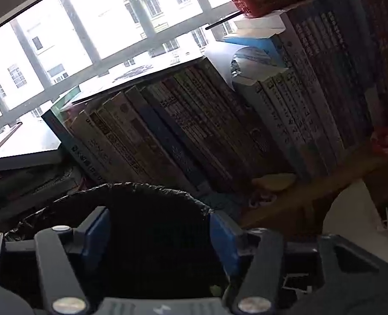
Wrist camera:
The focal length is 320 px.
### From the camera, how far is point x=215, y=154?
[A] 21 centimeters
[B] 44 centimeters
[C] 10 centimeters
B

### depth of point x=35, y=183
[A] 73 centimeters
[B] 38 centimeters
B

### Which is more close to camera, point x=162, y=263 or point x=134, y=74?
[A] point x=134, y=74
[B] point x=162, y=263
B

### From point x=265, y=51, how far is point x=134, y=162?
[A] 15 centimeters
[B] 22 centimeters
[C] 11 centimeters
B

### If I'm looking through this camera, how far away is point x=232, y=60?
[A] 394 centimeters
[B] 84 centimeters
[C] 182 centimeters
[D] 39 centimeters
D

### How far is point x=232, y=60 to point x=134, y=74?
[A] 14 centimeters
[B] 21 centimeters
A

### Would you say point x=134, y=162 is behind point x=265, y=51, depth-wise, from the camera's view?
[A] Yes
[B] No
A

